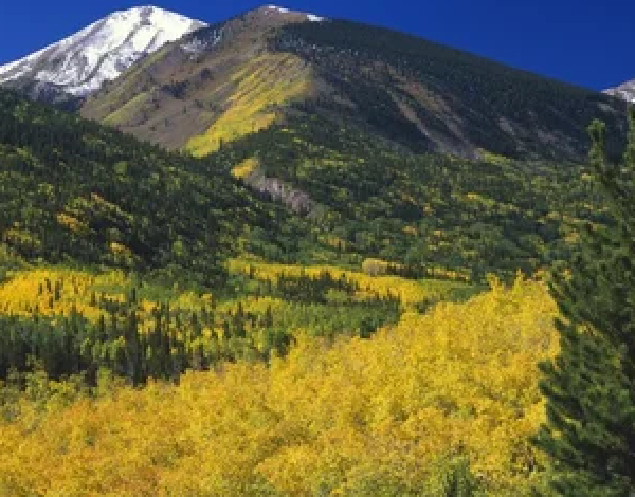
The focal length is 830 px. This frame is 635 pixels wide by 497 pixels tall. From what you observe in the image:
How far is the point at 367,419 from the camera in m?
70.0

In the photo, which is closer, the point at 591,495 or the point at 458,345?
the point at 591,495

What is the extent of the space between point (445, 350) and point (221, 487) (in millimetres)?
29217

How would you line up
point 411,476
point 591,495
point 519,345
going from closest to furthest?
point 591,495
point 411,476
point 519,345

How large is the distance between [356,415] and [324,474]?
18.5 meters

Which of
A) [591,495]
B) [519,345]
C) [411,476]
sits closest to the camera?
[591,495]

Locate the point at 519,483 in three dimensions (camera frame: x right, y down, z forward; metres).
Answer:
(10.43, 12.34, 43.93)

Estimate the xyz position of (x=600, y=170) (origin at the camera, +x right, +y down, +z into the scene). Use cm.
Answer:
(676, -184, 2104)

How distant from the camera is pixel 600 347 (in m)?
19.9

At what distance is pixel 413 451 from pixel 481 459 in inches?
193

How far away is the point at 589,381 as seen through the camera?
19808 millimetres

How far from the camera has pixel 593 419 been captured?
1870 centimetres

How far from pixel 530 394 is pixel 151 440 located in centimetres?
3678

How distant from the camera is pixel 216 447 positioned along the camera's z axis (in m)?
66.3

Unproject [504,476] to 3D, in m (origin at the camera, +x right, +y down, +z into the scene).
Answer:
(10.30, 12.81, 46.79)

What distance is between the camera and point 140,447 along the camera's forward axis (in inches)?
2986

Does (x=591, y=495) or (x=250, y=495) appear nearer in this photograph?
(x=591, y=495)

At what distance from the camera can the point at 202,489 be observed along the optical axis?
56.2 metres

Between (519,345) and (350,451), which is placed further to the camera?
(519,345)

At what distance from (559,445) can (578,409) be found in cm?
116

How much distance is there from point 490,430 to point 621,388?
1503 inches

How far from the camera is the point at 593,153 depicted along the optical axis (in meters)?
21.1

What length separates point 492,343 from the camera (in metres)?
79.2
